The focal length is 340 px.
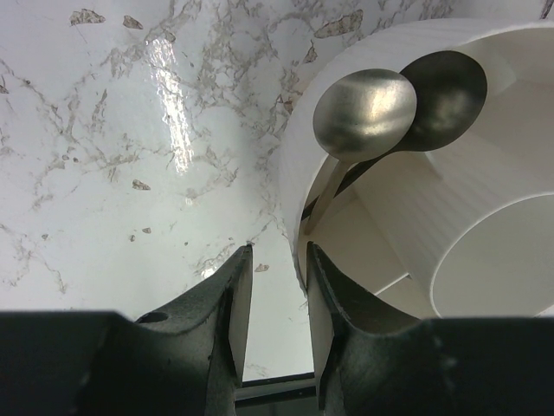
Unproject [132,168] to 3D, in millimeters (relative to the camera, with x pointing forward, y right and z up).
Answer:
(205, -91, 25)

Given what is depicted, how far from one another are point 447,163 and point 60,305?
27.6 cm

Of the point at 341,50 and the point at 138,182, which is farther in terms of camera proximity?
the point at 138,182

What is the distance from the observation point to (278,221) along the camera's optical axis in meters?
0.237

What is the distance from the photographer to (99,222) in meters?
0.220

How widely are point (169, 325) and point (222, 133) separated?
0.151 meters

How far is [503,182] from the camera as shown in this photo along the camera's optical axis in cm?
11.1

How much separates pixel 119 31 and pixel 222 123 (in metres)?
0.068

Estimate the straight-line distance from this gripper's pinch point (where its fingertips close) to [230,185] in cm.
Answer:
8.4

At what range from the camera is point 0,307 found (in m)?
0.246

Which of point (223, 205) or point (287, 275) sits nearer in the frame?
point (223, 205)

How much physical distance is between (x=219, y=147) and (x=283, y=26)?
0.076 meters

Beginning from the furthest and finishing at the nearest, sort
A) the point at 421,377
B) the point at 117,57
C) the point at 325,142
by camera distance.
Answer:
the point at 117,57 → the point at 325,142 → the point at 421,377

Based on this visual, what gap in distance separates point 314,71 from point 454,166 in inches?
3.90

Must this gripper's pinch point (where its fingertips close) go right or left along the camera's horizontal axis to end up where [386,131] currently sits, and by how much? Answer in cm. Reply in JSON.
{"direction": "right", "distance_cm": 3.6}

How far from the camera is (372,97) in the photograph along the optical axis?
10.5 centimetres

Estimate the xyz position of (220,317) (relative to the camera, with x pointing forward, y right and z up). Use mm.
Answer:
(75, -14, -24)

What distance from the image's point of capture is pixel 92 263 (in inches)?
9.29

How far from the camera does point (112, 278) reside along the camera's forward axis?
0.245 meters

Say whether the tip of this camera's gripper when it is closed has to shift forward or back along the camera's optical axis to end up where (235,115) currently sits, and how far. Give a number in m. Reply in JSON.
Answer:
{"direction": "forward", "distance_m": 0.047}

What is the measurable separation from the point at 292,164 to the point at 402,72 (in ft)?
0.206

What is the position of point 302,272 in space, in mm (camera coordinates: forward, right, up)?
(150, 9, -28)

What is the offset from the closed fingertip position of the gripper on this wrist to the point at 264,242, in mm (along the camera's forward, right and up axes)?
(96, -11, -5)

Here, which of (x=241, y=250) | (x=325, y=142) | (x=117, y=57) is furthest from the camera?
(x=117, y=57)

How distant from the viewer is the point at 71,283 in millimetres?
243

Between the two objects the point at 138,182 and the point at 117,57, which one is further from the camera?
the point at 138,182

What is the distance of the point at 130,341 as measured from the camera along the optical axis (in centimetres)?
3.7
